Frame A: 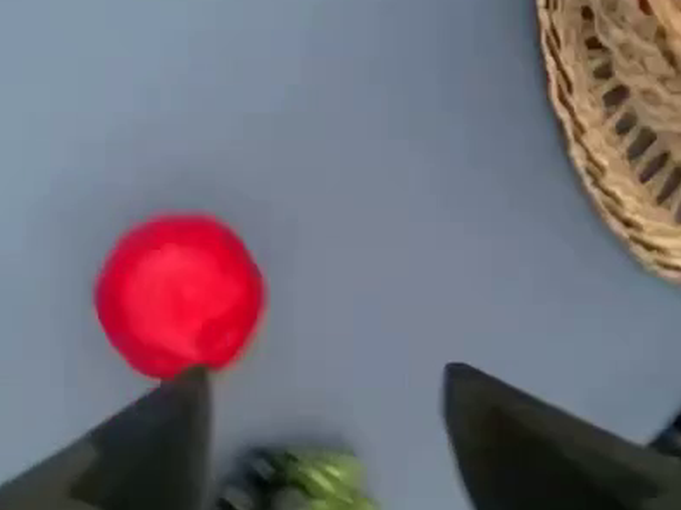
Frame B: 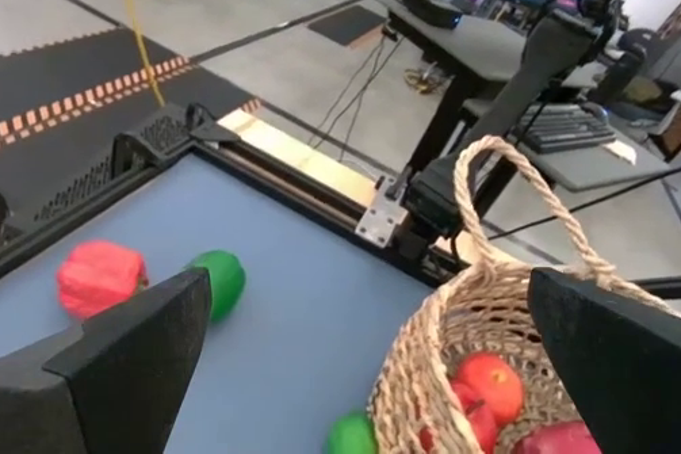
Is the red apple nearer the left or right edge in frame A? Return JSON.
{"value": "left"}

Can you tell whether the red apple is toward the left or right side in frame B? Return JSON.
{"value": "right"}

